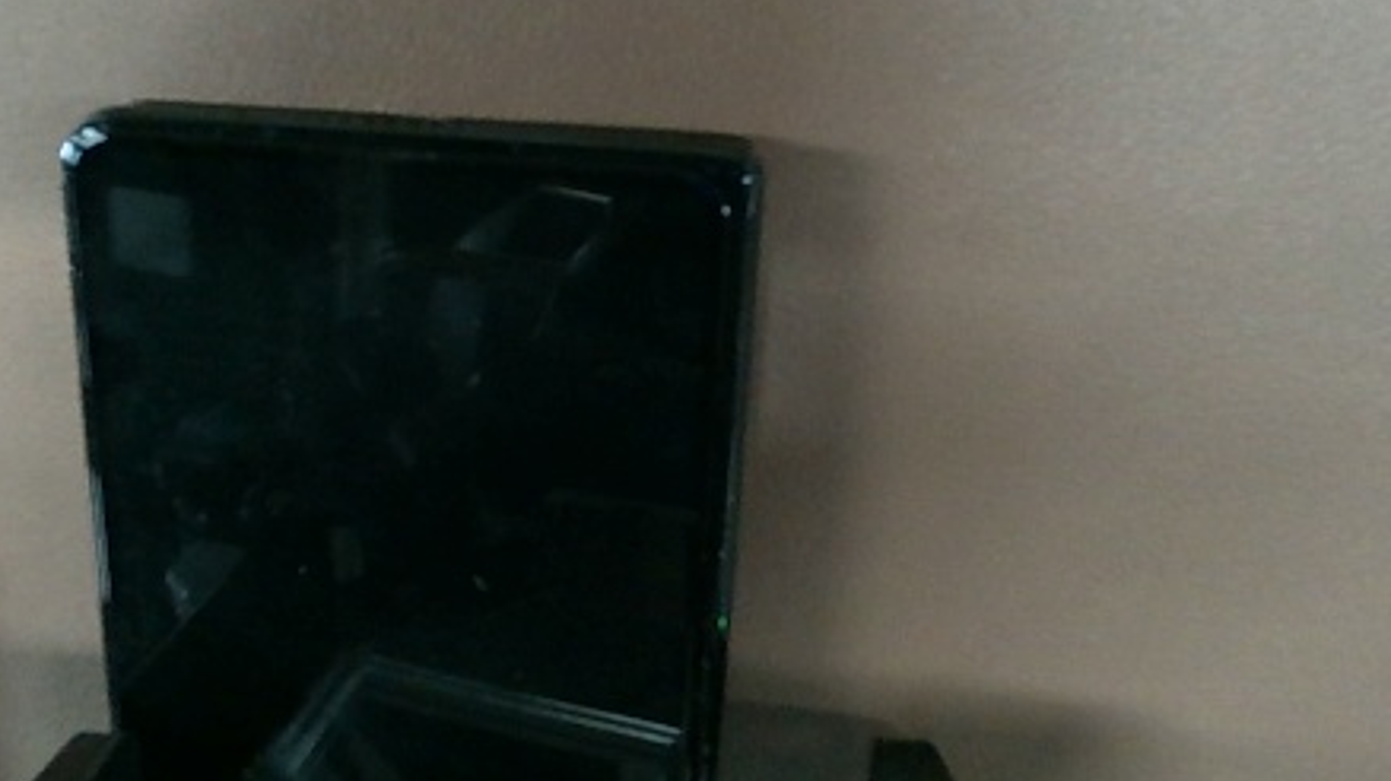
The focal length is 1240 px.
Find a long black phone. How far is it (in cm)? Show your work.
Position in the image: (401, 477)
Edges: (100, 576), (732, 576)
Size in pixels = 732 − 100 = 632 px
True size ≈ 7.0 cm
Depth = focal length × true size / size in pixels = 1240 × 7.0 / 632 = 13.7 cm
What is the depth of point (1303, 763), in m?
0.137
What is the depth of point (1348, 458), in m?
0.126
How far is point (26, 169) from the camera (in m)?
0.134
